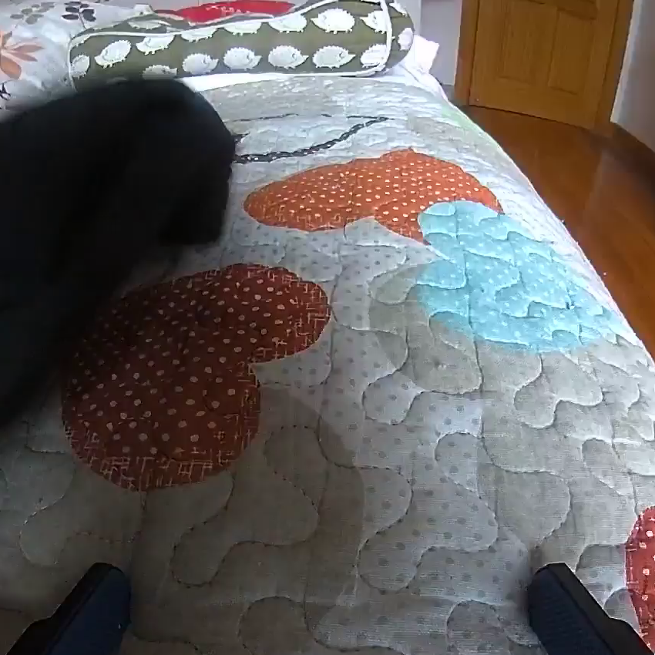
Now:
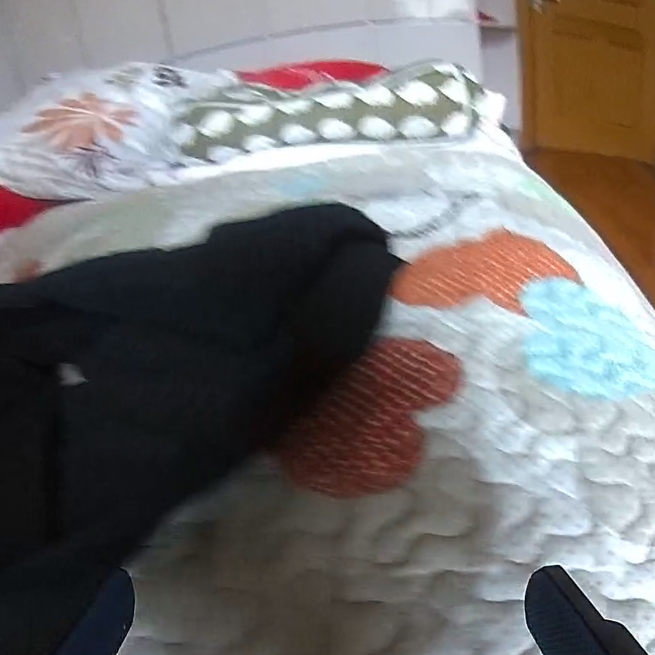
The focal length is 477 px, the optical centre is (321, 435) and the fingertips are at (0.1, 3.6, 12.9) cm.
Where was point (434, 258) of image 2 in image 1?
[317, 177]
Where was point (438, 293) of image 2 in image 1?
[314, 213]
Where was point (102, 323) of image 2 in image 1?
out of view
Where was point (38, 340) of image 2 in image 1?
out of view
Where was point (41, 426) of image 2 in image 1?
out of view
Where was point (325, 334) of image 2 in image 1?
[125, 246]
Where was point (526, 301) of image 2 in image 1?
[426, 225]
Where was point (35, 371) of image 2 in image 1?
out of view
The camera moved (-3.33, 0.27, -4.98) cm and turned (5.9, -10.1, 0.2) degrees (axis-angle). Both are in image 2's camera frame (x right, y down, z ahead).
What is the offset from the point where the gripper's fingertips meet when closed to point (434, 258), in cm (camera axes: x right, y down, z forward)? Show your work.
In image 1: (317, 177)
Lens distortion: too large to triangulate
Depth ≈ 26.6 cm
Right of the camera ≈ 6.7 cm
Down from the camera ≈ -10.6 cm
From the fingertips = (right, down, depth) - fingertips = (6.7, -10.6, 26.6) - (0.1, 3.6, 12.9) = (6.6, -14.2, 13.7) cm
Between the fingers? no
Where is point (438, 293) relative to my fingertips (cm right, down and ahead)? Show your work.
In image 1: (314, 213)
Lens distortion: too large to triangulate
Depth ≈ 24.0 cm
Right of the camera ≈ 6.2 cm
Down from the camera ≈ -7.6 cm
From the fingertips = (right, down, depth) - fingertips = (6.2, -7.6, 24.0) - (0.1, 3.6, 12.9) = (6.1, -11.2, 11.1) cm
Between the fingers? no
